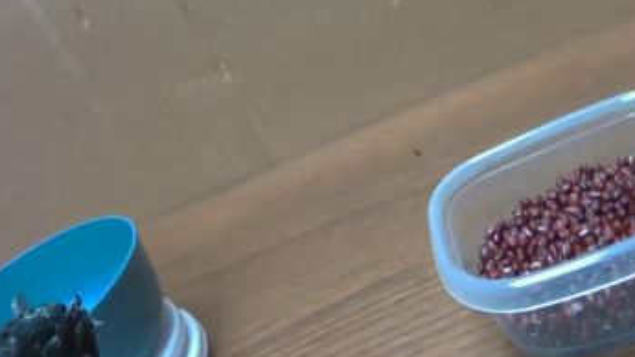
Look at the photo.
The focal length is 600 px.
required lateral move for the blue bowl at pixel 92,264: Left
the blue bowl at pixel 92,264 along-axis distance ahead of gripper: 28 cm
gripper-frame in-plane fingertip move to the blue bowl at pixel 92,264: 22 cm left and 21 cm down
